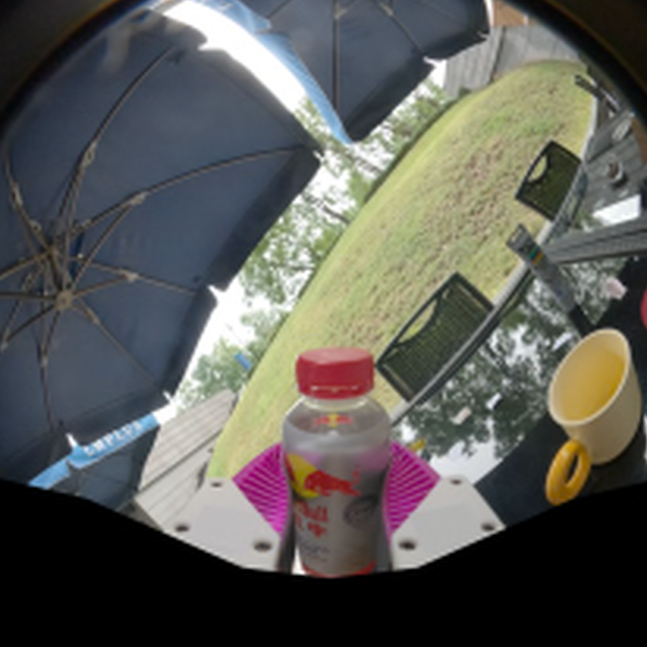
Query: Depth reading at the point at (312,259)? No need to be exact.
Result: 5.6m
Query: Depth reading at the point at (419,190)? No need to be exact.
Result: 3.9m
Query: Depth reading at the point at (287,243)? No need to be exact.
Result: 5.7m
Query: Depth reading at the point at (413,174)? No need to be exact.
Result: 4.2m
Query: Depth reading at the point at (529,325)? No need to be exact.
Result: 0.4m
